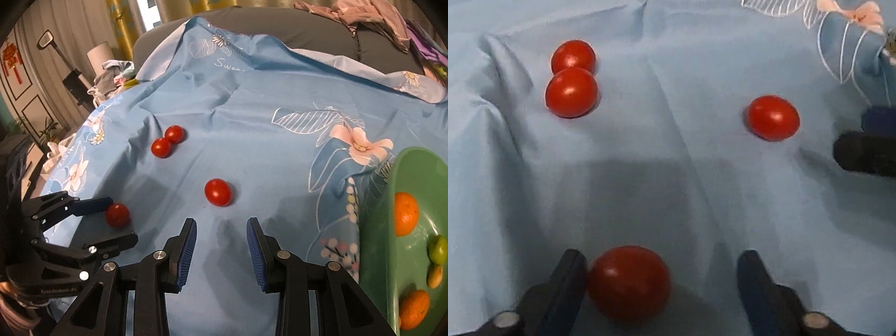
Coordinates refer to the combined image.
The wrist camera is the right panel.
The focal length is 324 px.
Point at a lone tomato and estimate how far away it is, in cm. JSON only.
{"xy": [772, 118], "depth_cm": 16.7}
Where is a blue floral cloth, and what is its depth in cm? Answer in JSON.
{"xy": [666, 4], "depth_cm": 21.1}
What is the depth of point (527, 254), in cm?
11.4
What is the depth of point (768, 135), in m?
0.171
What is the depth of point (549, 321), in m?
0.076
